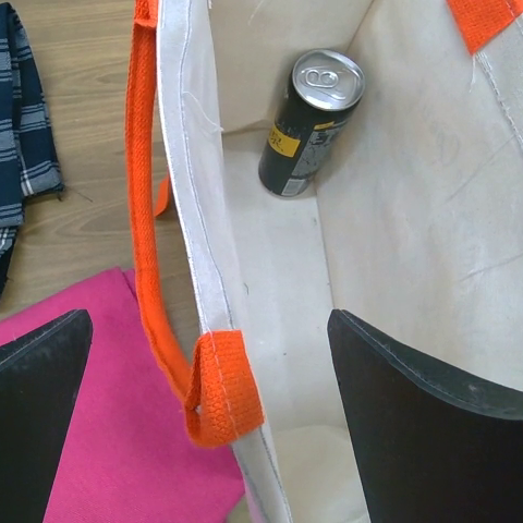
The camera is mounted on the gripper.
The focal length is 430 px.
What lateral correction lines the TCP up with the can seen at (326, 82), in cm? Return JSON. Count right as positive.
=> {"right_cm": 8.0}
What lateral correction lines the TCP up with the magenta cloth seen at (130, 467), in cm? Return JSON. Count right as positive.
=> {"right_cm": -7.1}
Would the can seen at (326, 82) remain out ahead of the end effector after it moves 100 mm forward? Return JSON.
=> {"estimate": true}
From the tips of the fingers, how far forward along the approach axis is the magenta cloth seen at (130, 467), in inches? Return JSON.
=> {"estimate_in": 0.5}
